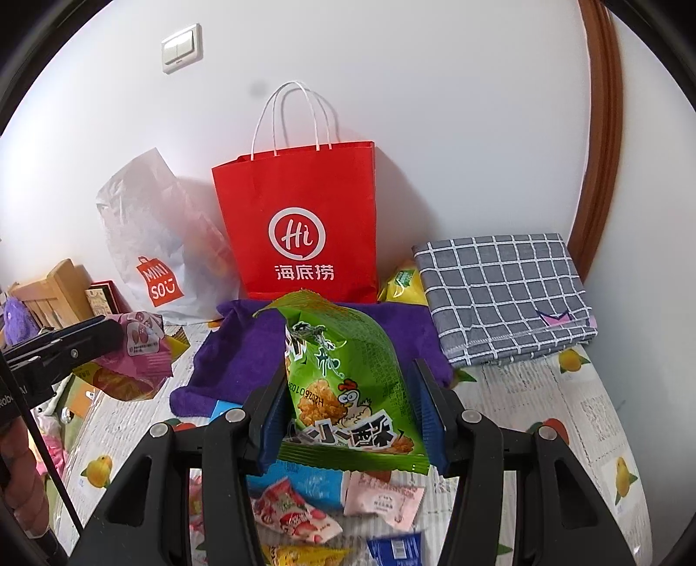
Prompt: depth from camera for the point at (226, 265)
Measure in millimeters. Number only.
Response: 436

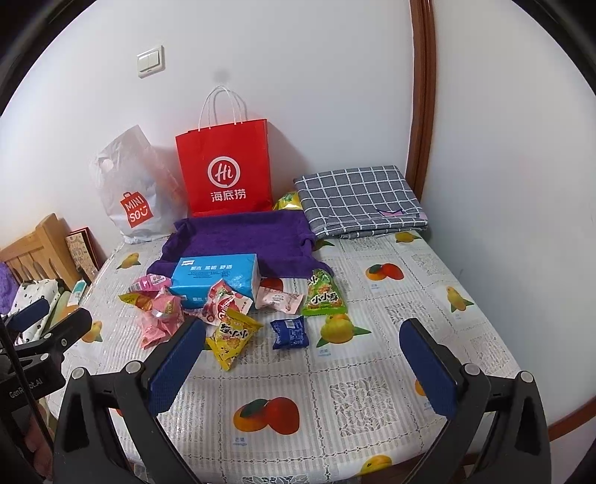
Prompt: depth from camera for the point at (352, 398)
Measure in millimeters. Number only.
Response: 248

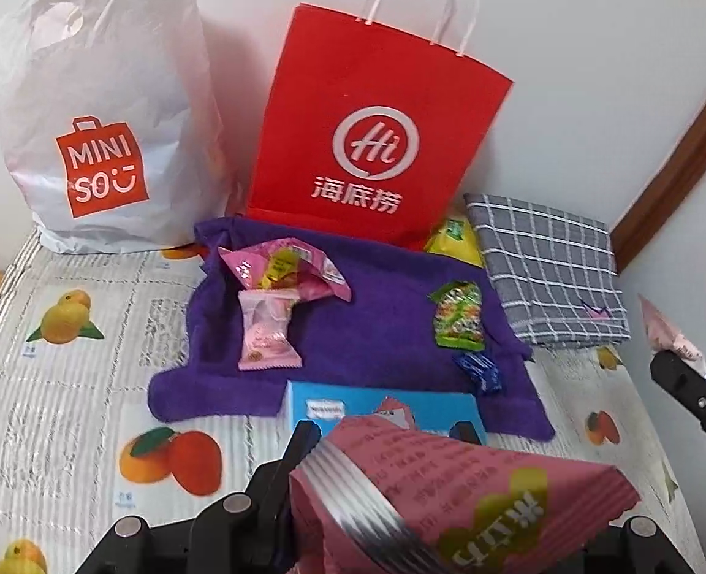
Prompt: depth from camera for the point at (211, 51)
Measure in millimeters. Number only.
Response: 349

